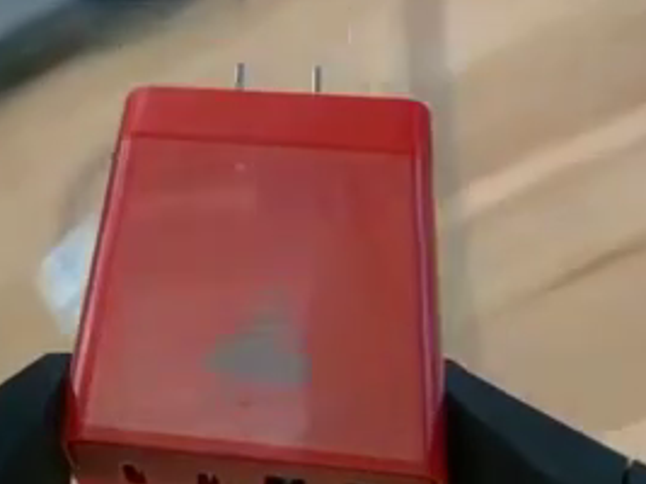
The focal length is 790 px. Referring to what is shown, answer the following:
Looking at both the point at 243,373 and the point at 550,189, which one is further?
the point at 550,189

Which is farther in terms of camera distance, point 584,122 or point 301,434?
point 584,122

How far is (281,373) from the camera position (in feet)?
0.298

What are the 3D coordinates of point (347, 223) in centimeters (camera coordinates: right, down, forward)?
(0.3, -0.2, 10.2)

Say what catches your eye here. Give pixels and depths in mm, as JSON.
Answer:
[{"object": "red charger block", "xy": [257, 306], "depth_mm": 95}]

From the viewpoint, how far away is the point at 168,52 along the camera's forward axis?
34.9 centimetres

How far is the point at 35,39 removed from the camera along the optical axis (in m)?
0.350

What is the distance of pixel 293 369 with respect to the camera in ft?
0.300

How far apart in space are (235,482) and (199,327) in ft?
0.061

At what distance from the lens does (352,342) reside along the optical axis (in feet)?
0.308

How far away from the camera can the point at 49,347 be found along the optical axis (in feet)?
0.982

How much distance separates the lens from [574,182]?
0.957 ft

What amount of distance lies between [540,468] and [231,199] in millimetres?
49

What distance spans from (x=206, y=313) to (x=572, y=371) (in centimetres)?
19.7

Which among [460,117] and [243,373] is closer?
[243,373]

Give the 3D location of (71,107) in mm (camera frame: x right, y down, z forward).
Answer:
(-115, -62, 347)

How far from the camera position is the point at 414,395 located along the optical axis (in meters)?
0.092
